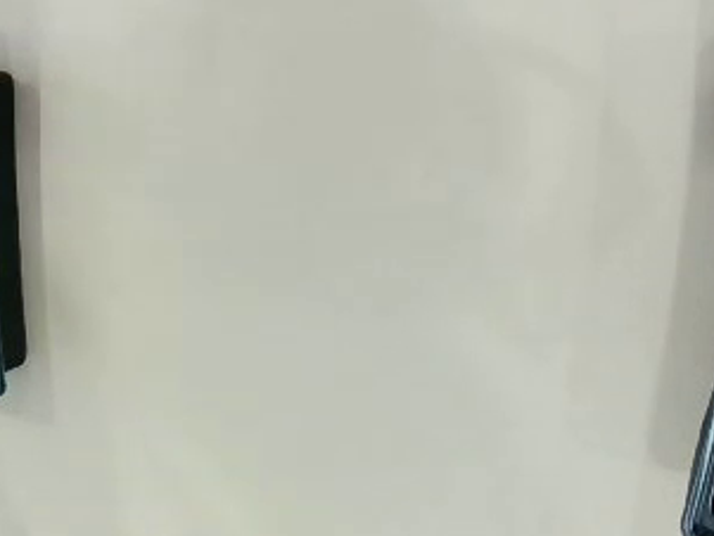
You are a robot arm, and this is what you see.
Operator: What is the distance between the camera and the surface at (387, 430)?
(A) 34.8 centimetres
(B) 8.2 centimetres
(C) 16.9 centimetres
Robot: (A) 34.8 centimetres
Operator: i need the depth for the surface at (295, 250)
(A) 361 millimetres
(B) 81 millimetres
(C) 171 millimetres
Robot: (A) 361 millimetres
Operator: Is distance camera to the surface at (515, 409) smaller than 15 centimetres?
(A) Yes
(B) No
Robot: (B) No
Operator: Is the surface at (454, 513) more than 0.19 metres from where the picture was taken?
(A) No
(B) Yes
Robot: (B) Yes
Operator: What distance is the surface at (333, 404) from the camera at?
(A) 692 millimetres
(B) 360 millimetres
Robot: (B) 360 millimetres
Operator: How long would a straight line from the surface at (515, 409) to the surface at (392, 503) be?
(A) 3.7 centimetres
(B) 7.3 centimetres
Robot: (B) 7.3 centimetres
